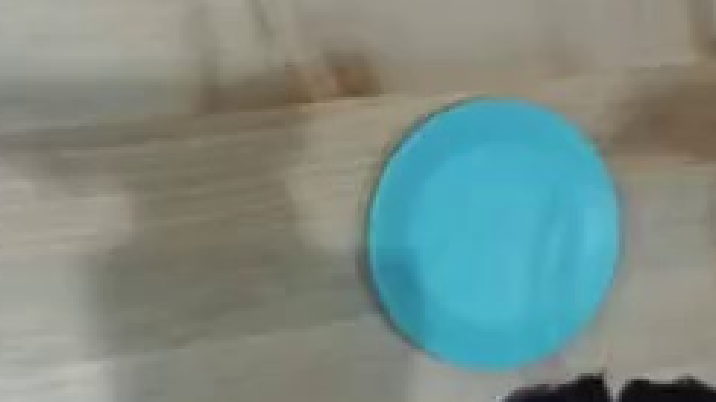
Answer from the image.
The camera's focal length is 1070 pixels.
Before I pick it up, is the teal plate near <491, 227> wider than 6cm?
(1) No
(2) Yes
2
